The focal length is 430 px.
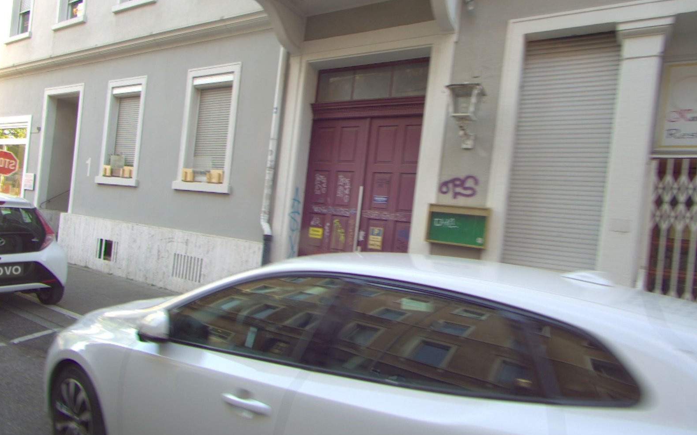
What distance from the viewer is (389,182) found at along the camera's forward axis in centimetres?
610

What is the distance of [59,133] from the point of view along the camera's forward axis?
37.0ft

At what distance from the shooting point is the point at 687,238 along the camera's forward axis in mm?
4916

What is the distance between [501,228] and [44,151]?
1125 cm

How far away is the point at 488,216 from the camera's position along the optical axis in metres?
4.92

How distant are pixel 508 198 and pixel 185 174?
5.64 metres

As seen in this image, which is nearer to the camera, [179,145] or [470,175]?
[470,175]

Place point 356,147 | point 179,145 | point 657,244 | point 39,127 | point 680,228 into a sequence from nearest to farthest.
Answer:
point 680,228 < point 657,244 < point 356,147 < point 179,145 < point 39,127

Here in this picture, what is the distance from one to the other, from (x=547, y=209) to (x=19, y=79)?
1345cm

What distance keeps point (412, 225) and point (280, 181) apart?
7.24ft

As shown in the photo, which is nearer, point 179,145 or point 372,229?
point 372,229

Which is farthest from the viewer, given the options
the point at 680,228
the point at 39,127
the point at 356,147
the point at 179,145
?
the point at 39,127

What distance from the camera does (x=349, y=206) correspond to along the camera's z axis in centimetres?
643

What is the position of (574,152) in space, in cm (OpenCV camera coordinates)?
(247, -69, 474)

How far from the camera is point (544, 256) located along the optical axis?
480cm

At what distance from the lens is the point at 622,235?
14.0 ft

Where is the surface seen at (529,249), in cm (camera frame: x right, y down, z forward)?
(207, 36, 488)

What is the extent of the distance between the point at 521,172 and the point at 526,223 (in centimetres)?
58

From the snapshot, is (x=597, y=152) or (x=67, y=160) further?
(x=67, y=160)

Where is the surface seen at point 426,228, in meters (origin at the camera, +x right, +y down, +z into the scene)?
(0.97, 0.13, 5.30)

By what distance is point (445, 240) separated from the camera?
5203 mm

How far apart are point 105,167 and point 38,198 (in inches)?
120

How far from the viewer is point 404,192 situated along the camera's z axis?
19.6 ft
